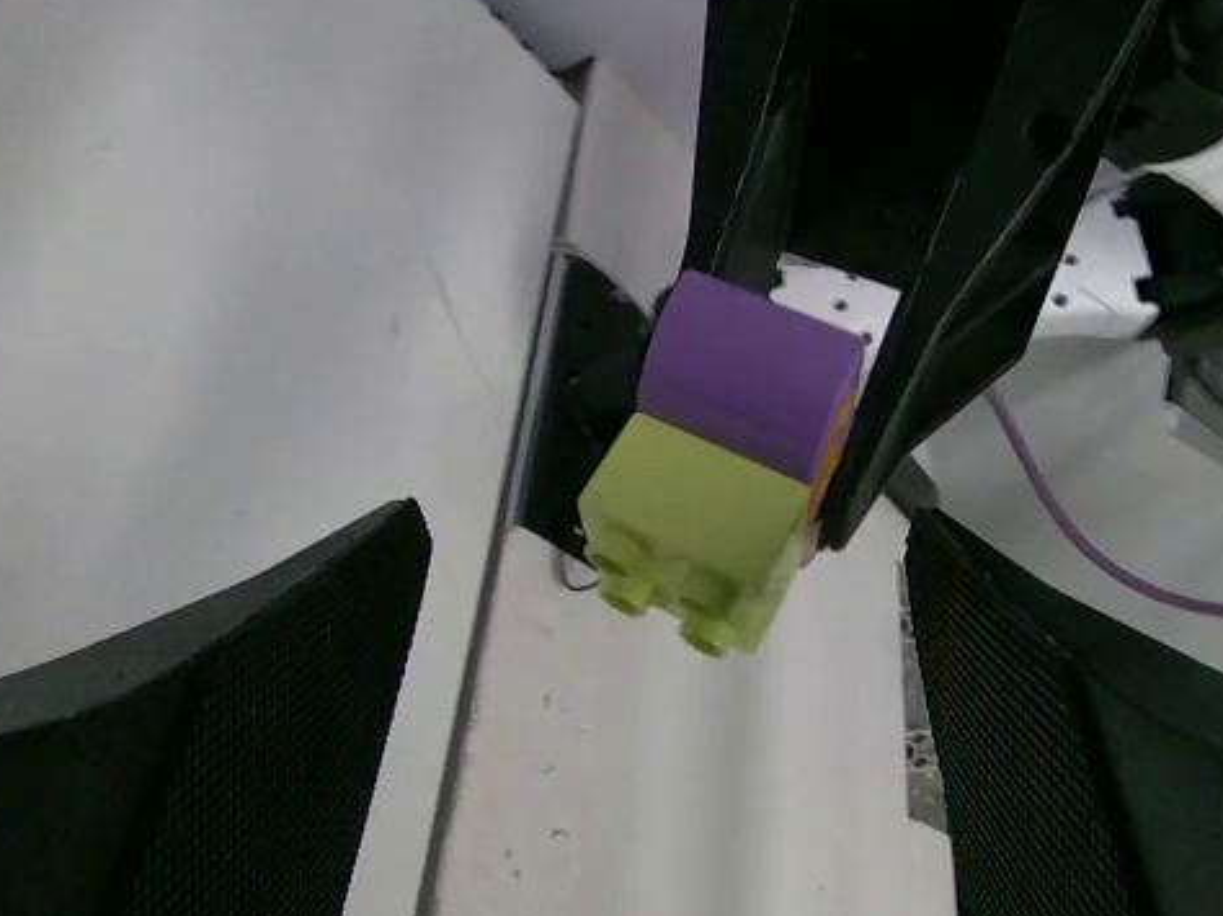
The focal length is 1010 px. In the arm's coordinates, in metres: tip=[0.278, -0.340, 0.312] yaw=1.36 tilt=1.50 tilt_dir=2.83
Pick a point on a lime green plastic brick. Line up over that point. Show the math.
Lime green plastic brick: pixel (700, 525)
Where the gripper would land: (630, 531)
Gap right in the image ≈ 0.009 m
Gap up in the image ≈ 0.003 m
Image right, in the arm's axes = (cos(yaw), sin(yaw)) = (cos(1.36), sin(1.36)) = (0.209, 0.978)
Image up, in the arm's axes = (-sin(yaw), cos(yaw)) = (-0.978, 0.209)
Move = gap right × image right + gap up × image up = 0.009 × (0.209, 0.978) + 0.003 × (-0.978, 0.209) = (-0.001, 0.009) m
New position = tip + move = (0.278, -0.340) + (-0.001, 0.009) = (0.277, -0.331) m
Length of the move = √((-0.001)² + 0.009²) = 0.009 m
Already lined up (within 0.02 m)? 0.009 < 0.02, so yes
